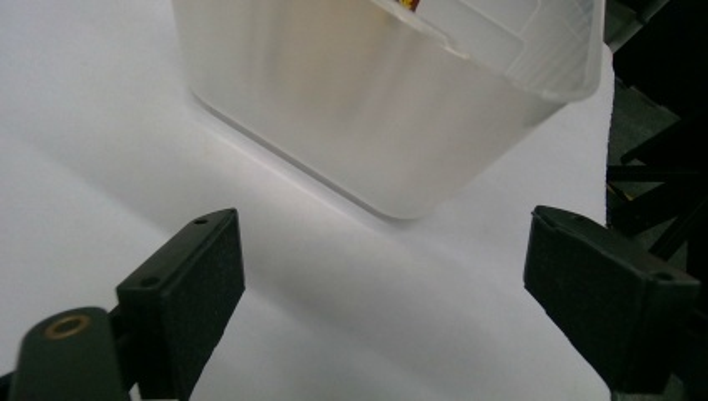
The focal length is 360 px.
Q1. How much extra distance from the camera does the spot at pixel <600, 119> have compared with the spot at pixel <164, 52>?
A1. Roughly 11.1cm farther from the camera.

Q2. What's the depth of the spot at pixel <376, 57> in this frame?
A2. That's 10.0cm.

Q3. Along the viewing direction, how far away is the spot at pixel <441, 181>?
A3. Looks like 13.2cm.

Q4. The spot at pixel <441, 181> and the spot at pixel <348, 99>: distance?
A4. I'd say 4.5cm.

